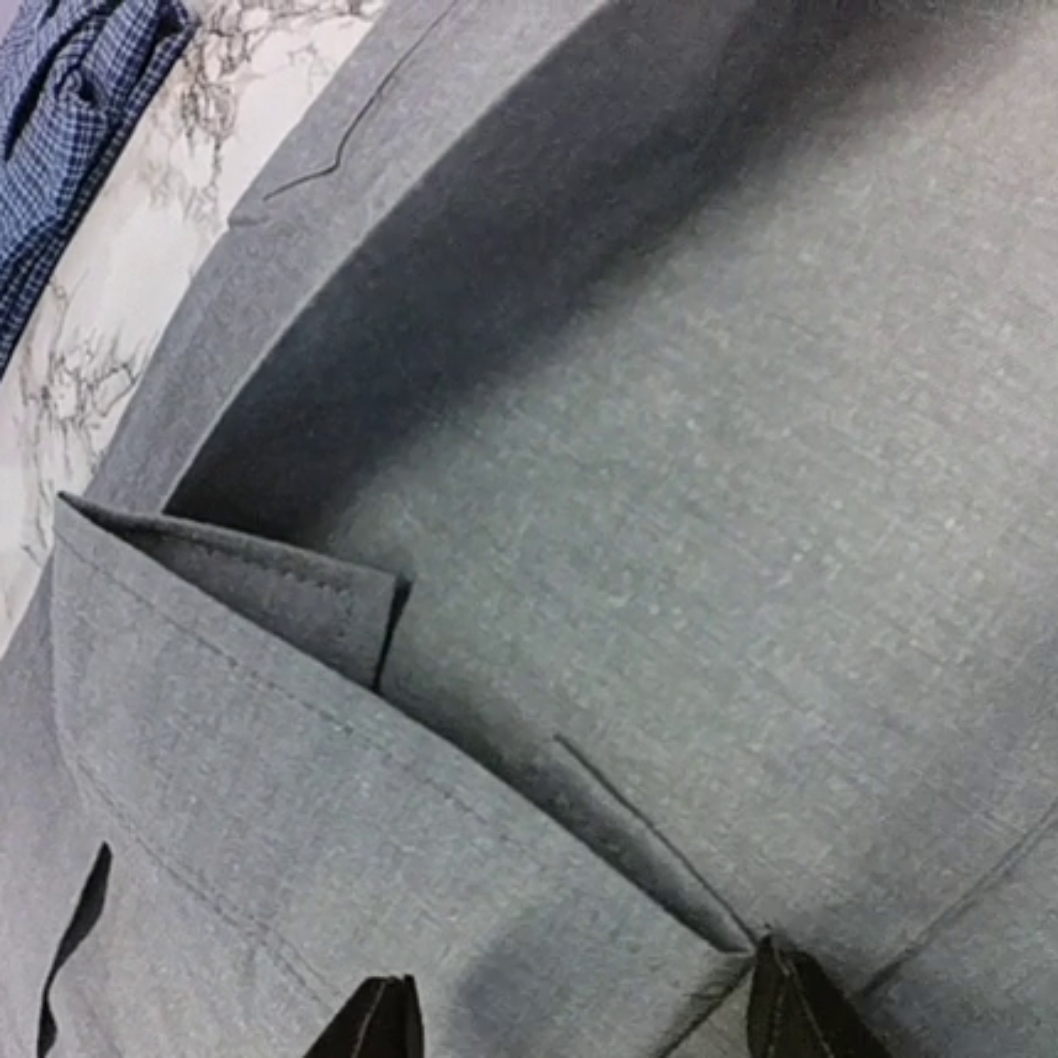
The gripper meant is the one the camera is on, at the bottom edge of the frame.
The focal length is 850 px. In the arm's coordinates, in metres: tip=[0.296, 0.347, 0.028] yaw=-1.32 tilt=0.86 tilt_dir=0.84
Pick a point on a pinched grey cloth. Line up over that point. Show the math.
Pinched grey cloth: at (839, 408)
Going straight down, the gripper lands at: (596, 1009)
Offset right in the picture ≈ 0.033 m
Offset up in the picture ≈ 0.073 m
Picture right, in the arm's axes = (cos(yaw), sin(yaw)) = (cos(-1.32), sin(-1.32)) = (0.248, -0.969)
Picture up, in the arm's axes = (-sin(yaw), cos(yaw)) = (0.969, 0.248)
Move = offset right × picture right + offset up × picture up = 0.033 × (0.248, -0.969) + 0.073 × (0.969, 0.248) = (0.079, -0.014) m
New position = tip + move = (0.296, 0.347) + (0.079, -0.014) = (0.375, 0.333) m
Length of the move = √(0.079² + (-0.014)²) = 0.080 m
Lined up to begin with (within 0.02 m)? 0.080 ≥ 0.02, so no
